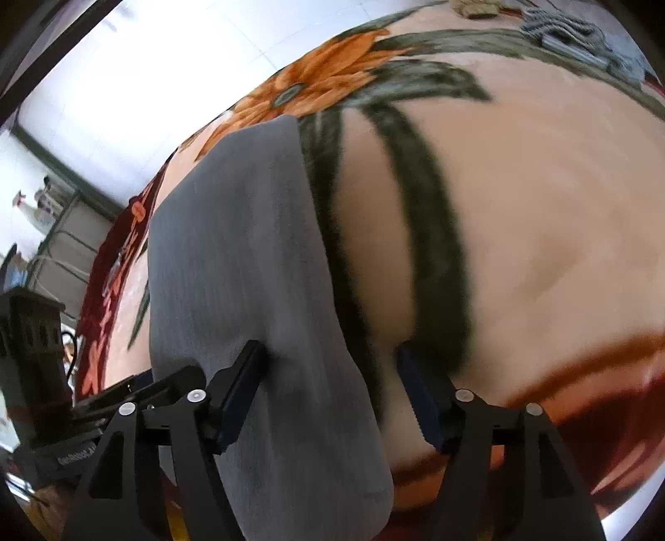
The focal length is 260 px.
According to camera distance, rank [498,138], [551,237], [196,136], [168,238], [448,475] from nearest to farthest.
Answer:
1. [448,475]
2. [551,237]
3. [498,138]
4. [168,238]
5. [196,136]

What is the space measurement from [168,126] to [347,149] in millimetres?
848

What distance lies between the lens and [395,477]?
94 millimetres

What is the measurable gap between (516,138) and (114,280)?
792mm

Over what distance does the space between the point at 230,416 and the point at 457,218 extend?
0.126 meters

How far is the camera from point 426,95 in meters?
0.145

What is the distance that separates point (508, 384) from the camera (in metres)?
0.083

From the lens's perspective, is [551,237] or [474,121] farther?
[474,121]

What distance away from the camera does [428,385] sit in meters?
0.079

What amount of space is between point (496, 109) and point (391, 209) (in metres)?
0.105

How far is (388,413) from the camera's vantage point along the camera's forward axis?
0.105 m

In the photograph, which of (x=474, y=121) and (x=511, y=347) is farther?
(x=474, y=121)

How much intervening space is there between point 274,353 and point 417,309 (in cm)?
6.8

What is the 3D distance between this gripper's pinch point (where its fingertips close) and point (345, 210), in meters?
0.077

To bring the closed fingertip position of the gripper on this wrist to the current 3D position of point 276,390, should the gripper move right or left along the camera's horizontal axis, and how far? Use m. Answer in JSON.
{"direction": "left", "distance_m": 0.027}

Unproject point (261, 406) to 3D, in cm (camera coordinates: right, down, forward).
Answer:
(-3.5, 6.1, 10.9)

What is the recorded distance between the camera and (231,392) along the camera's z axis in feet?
0.256

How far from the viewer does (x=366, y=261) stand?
5.04 inches

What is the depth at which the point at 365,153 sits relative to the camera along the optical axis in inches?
5.89

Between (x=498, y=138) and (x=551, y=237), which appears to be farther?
(x=498, y=138)

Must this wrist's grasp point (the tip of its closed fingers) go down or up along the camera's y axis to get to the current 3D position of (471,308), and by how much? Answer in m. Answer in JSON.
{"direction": "up", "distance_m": 0.024}

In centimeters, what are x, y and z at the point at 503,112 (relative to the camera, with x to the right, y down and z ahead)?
(10.7, -10.5, 10.8)

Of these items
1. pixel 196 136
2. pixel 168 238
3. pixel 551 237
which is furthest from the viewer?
pixel 196 136

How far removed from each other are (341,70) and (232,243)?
401 mm

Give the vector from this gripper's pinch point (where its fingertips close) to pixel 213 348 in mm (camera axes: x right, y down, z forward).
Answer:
(-70, 3, 3)

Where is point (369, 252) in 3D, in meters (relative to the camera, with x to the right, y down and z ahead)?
(0.018, -0.014, 0.128)

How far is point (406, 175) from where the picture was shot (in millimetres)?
129
